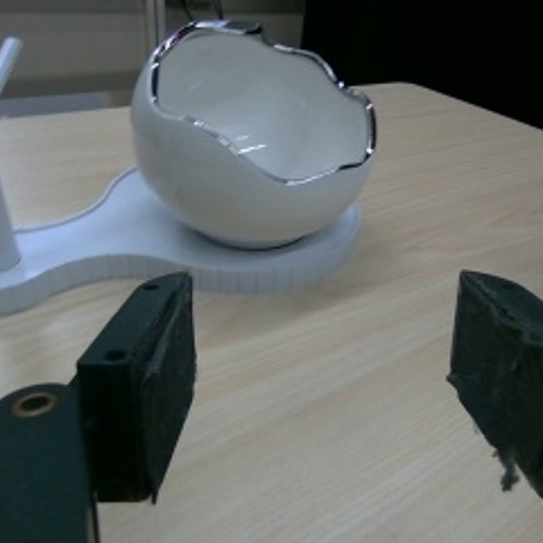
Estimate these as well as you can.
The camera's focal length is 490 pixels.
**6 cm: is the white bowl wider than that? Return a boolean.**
True

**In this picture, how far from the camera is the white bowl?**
32.4 cm

